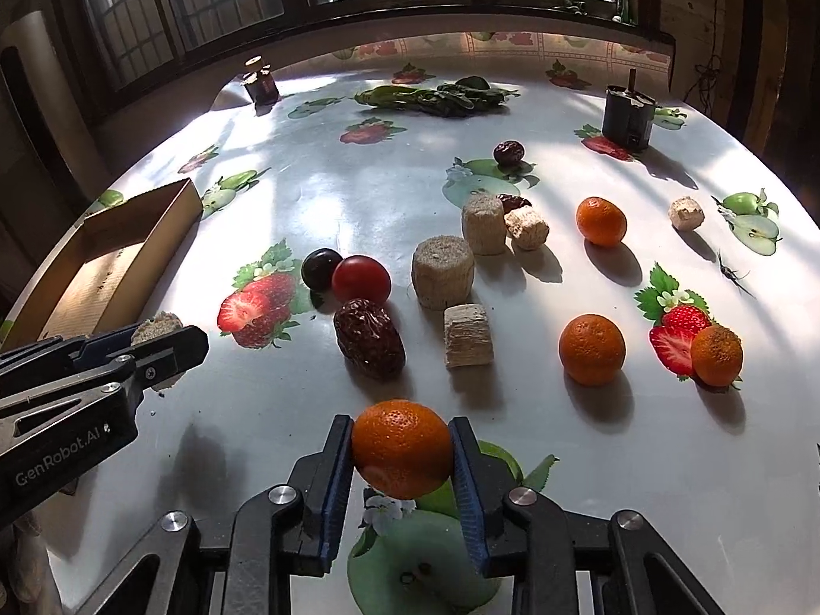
**If an ultrasonic sensor beside the lens pinged both, which echo would return last: the small orange at (x=401, y=444) or the tangerine at (x=602, y=222)?**
The tangerine

**If a tracker's offset is estimated x minus true x (rightward positive), and it put the estimate on the tangerine at (x=602, y=222) when the truth was the small orange at (x=401, y=444), is the offset negative or positive?**
Positive

**Judging sizes from this photo as if everything were the same distance away, would you overestimate or underestimate the size of the tangerine at (x=602, y=222) relative to the small orange at (x=401, y=444)?**
Underestimate

**Suppose the tangerine at (x=602, y=222) is pushed on its right side, camera view. Does it slide toward the wrinkled date at (x=368, y=337)?**
Yes

